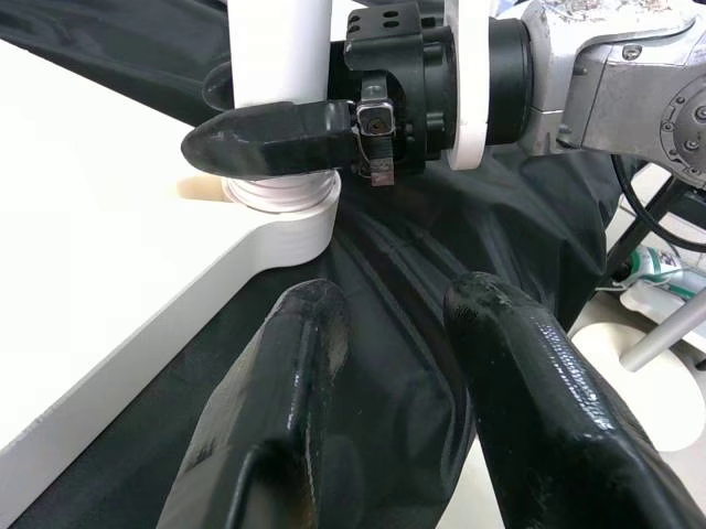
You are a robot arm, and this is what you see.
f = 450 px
Comparing the spot at pixel (x=468, y=137) with the spot at pixel (x=541, y=218), the object at greater depth is the spot at pixel (x=541, y=218).
From the look of it, the spot at pixel (x=475, y=137) is fifteen centimetres from the camera.
The distance between the camera and the spot at pixel (x=459, y=225) comes out to twenty-six centimetres.
As the crow flies, the spot at pixel (x=459, y=225) to the spot at pixel (x=210, y=159) is fifteen centimetres.
The depth of the spot at pixel (x=193, y=356) is eighteen centimetres.
Relative to the camera, the spot at pixel (x=210, y=159) sits at a depth of sixteen centimetres.
